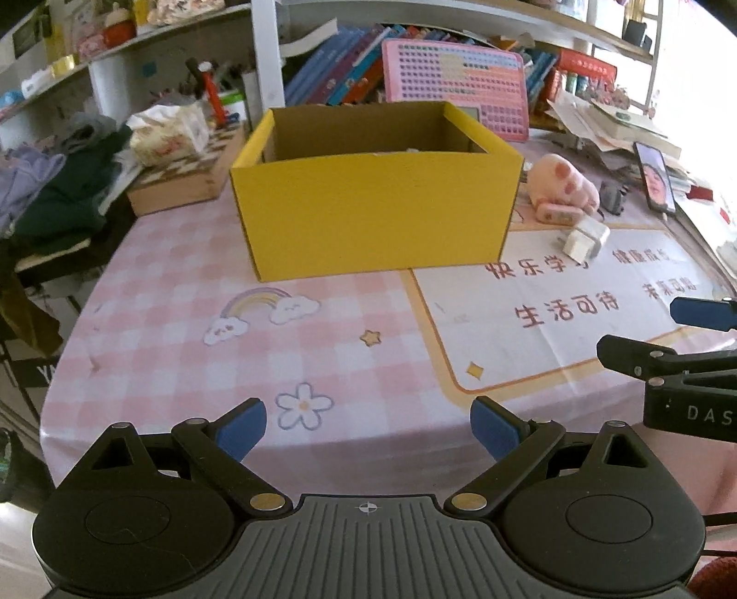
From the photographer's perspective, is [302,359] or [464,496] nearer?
[464,496]

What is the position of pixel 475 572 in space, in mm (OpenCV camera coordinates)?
(16, 39, 41)

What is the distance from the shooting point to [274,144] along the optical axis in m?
0.388

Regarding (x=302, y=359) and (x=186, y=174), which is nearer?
(x=302, y=359)

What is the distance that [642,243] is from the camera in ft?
1.235

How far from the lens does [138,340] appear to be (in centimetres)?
26.7

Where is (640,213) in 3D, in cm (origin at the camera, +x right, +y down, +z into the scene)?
(46.5, -18.3, 44.1)

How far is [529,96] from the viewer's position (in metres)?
0.635

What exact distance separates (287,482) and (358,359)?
10.3cm

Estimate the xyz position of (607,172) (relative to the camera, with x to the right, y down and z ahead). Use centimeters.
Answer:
(50.6, -31.5, 56.0)

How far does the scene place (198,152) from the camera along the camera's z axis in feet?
1.490

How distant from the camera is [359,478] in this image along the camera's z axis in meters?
0.200

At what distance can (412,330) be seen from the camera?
274 mm

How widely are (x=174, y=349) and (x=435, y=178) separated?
0.840ft

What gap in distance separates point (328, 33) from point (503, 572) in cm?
73.0

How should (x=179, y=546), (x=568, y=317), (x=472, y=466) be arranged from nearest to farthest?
(x=179, y=546), (x=472, y=466), (x=568, y=317)

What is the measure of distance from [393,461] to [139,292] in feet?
0.998

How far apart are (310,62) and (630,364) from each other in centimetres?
72.8

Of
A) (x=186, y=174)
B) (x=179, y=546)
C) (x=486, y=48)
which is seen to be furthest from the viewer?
(x=486, y=48)

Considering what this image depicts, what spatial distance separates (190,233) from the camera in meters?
0.381

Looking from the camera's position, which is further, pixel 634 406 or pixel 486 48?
pixel 486 48

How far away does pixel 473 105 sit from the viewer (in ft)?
1.890

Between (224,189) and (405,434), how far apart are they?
0.433 meters
